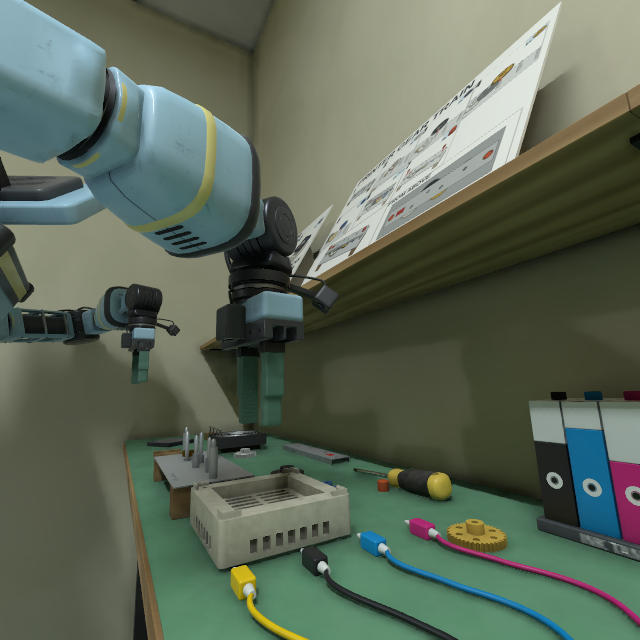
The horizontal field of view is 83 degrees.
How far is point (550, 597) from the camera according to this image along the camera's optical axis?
244mm

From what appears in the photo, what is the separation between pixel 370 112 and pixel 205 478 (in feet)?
2.716

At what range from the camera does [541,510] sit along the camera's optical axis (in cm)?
40.9

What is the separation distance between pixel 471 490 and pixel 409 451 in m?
0.171

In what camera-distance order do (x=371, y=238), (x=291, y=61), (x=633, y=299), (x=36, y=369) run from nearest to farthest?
(x=633, y=299) → (x=371, y=238) → (x=36, y=369) → (x=291, y=61)

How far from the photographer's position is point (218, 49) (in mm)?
1646

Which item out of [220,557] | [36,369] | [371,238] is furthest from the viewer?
[36,369]

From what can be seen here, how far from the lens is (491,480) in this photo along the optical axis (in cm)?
51.5

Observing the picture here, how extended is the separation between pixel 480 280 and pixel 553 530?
0.336m

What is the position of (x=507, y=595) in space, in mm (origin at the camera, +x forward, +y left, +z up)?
(248, -130, -190)

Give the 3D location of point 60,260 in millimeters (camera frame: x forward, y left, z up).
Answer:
(1197, 865, 198)

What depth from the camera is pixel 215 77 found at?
161.1 cm

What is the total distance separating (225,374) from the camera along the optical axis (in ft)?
4.569

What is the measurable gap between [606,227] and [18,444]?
1.454 metres

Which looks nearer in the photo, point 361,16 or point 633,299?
point 633,299

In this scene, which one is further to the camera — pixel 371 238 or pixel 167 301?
pixel 167 301

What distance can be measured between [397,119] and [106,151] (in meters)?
0.671

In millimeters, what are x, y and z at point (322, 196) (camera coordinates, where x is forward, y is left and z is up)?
(1021, -7, 351)

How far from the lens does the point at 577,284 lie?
43.3 cm

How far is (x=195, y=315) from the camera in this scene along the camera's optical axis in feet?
4.521

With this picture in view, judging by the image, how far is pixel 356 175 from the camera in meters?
0.873

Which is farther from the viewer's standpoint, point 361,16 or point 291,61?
point 291,61
